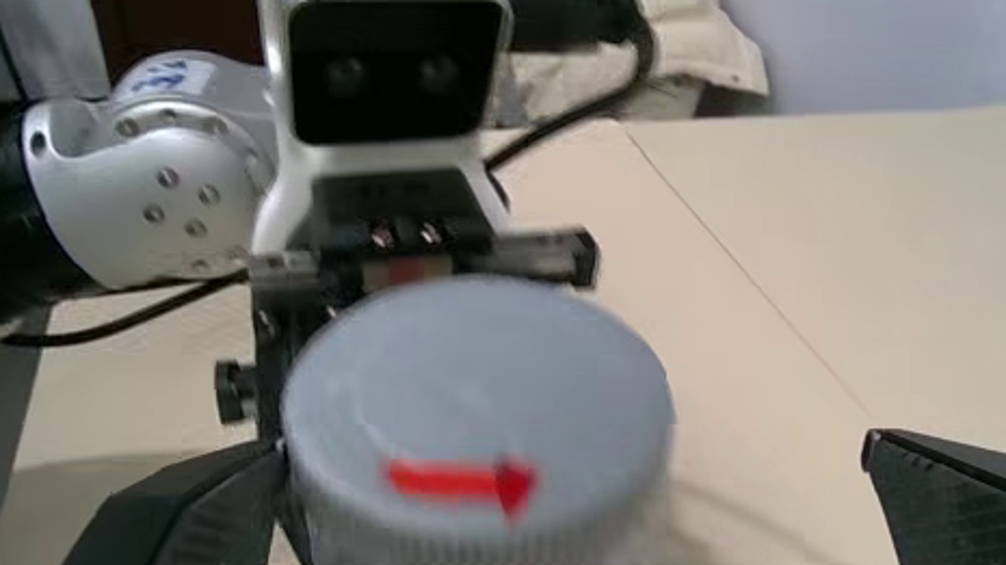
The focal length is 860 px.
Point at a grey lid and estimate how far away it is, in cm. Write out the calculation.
Location: (457, 373)
Edge pixels: (284, 415), (671, 415)
Apparent size = 671 - 284 = 387 px
Real size ~ 4.3 cm
Depth = focal length * real size / apparent size = 860 * 4.3 / 387 = 9.6 cm
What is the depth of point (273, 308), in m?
0.170
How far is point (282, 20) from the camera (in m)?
0.149
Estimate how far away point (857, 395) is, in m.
0.427
